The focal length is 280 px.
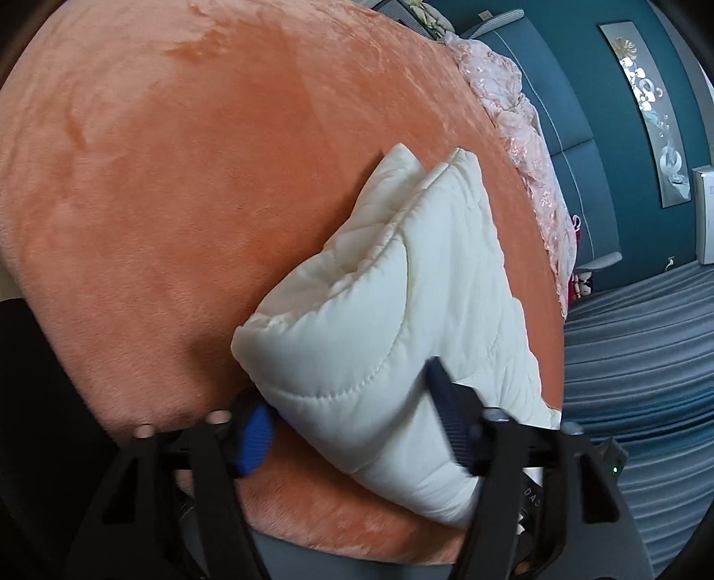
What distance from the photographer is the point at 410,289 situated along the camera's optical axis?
11.7 cm

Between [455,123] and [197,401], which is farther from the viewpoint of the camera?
[455,123]

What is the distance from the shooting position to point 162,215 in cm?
9.4

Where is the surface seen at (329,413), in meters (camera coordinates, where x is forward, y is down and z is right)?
(0.094, 0.046, -0.010)

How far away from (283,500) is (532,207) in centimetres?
152.0

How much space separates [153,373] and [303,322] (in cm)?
6.6

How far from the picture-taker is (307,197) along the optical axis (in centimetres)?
15.7

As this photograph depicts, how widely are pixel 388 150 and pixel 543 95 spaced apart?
5.719 ft

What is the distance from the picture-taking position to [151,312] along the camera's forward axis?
0.283 ft

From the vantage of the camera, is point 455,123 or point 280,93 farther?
point 455,123

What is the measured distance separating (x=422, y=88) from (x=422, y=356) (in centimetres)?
48.6

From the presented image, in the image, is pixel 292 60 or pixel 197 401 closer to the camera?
pixel 197 401

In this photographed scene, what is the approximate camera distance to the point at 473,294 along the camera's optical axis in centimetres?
15.5

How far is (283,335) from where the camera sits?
0.270 ft

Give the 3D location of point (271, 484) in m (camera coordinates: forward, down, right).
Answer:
(0.112, 0.101, -0.044)

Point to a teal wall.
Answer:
(625, 179)

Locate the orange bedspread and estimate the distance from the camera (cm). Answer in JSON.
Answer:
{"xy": [179, 201], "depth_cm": 10.0}

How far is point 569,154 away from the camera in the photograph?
1224 millimetres

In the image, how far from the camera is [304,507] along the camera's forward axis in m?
0.121
